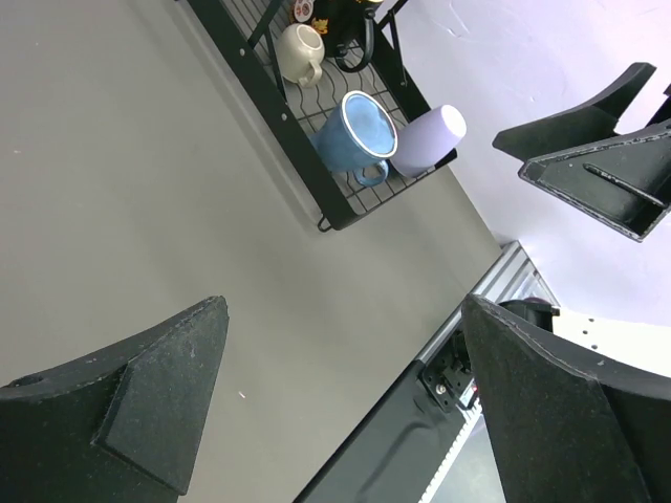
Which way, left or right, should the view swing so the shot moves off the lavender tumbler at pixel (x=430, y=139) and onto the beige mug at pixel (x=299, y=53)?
Left.
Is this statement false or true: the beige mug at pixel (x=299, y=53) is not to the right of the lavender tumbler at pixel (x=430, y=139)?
True.
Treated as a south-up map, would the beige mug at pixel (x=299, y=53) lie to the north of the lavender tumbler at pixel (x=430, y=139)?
No.
